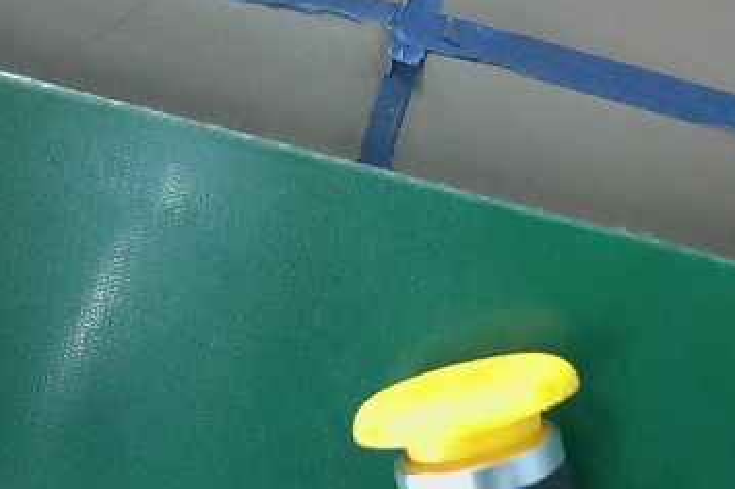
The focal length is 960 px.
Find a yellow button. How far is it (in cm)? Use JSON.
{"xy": [467, 413], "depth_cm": 16.4}
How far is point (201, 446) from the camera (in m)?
0.185
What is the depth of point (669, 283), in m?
0.183
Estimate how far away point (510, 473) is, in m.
0.164
